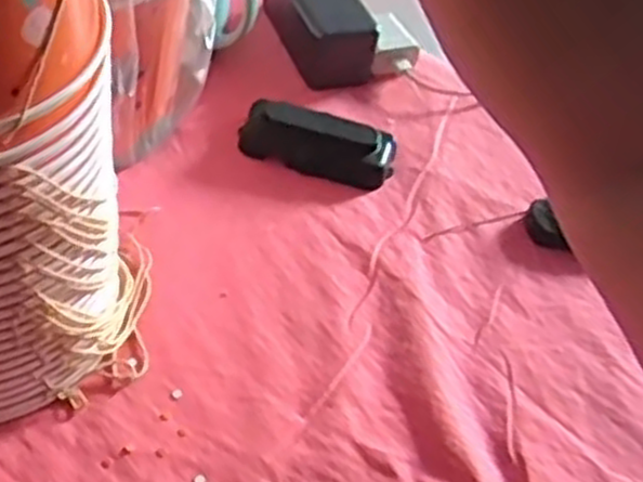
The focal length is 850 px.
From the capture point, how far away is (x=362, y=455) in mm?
456

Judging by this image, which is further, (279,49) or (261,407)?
(279,49)

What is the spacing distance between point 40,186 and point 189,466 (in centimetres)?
17.7

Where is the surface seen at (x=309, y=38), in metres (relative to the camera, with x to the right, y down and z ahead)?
(-0.013, -0.158, 0.686)

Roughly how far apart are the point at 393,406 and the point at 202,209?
0.186 m

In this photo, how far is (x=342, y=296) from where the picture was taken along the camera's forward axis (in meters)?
0.533

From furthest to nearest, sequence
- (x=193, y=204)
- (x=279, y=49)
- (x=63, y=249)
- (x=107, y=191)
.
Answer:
(x=279, y=49), (x=193, y=204), (x=107, y=191), (x=63, y=249)

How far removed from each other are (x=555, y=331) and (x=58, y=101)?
1.140 feet

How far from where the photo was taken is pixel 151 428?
442mm

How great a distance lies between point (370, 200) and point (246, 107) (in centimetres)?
12.5

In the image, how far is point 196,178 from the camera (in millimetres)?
595

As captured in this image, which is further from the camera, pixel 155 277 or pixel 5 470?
pixel 155 277

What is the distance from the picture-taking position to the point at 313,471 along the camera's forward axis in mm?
443

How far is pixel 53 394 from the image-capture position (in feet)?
1.435

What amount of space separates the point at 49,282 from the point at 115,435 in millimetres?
108

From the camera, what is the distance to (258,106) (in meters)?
0.631

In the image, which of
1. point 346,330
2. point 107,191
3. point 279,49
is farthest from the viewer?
point 279,49

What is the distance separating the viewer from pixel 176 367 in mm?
472

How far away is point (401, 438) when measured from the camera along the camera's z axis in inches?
18.46

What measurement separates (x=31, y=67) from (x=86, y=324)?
0.518ft

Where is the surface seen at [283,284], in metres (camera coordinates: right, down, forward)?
(-0.025, 0.027, 0.529)

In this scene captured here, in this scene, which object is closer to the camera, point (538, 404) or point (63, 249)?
point (63, 249)

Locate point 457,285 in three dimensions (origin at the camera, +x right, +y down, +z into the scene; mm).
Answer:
(83, 29, 557)
